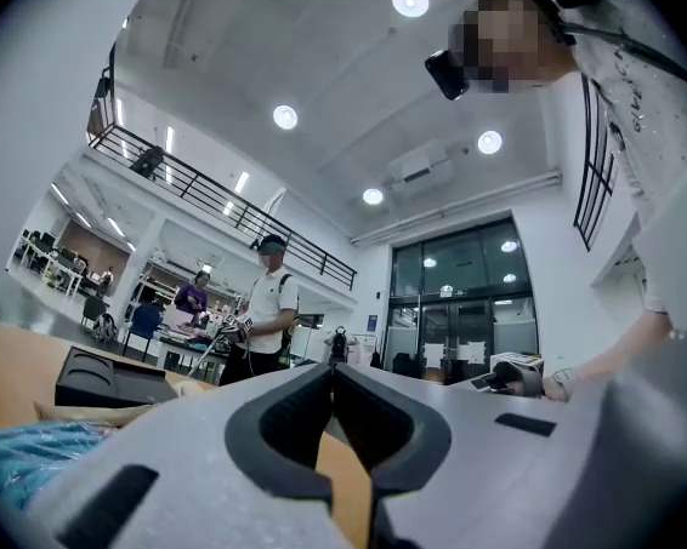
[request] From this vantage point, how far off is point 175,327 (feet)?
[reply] 4.8
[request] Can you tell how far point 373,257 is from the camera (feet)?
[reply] 20.3
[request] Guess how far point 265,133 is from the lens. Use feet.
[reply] 12.0
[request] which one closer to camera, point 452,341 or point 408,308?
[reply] point 452,341
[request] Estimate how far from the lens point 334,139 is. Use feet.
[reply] 12.9
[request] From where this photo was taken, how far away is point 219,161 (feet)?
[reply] 13.7
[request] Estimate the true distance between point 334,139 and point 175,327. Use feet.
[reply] 16.0
